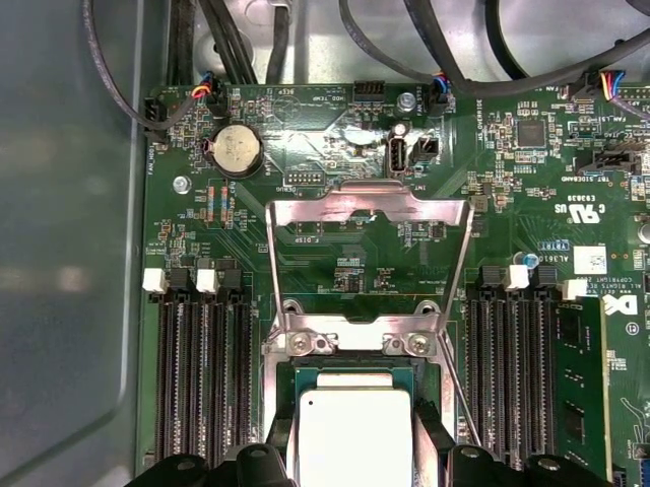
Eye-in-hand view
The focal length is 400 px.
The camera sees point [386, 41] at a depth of 186 mm.
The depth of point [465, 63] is 184 mm.
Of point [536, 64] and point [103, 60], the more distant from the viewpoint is point [536, 64].
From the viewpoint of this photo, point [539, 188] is 165 mm away.
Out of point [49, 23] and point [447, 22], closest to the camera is point [49, 23].
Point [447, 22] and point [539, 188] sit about 88 mm from each other.
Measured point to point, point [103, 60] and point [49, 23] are 19 mm apart.
